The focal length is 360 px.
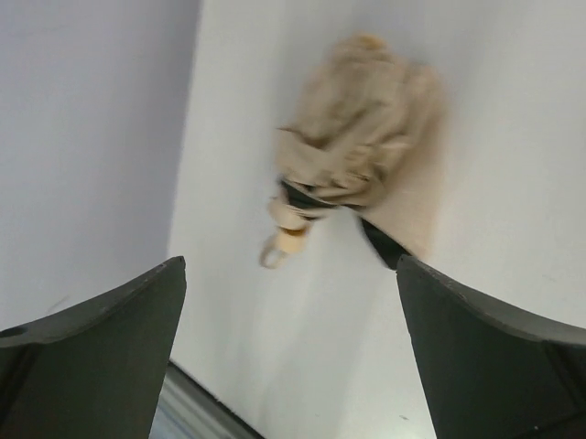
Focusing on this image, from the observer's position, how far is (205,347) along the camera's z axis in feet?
1.564

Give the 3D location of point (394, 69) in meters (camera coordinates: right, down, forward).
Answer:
(0.074, -0.115, 0.268)

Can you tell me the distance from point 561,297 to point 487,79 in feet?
0.544

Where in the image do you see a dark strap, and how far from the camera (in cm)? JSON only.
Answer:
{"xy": [385, 245], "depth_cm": 28.4}

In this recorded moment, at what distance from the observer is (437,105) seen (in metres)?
0.278

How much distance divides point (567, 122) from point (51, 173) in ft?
1.565

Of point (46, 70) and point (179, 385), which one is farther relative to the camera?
point (179, 385)

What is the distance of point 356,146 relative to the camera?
26.0 centimetres

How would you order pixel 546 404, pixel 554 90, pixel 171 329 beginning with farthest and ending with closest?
1. pixel 554 90
2. pixel 171 329
3. pixel 546 404

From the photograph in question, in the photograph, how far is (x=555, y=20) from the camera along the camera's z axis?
0.766ft

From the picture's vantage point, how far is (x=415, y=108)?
0.271 m

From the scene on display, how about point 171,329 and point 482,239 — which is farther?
point 482,239

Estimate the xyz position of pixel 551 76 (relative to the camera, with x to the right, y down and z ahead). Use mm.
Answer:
(172, -98, 238)

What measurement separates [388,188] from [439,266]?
0.284ft

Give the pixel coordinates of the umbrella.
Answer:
(357,128)

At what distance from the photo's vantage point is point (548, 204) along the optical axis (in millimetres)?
248

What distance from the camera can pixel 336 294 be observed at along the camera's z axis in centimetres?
35.5

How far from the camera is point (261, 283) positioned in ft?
1.333

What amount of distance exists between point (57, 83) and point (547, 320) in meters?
0.446
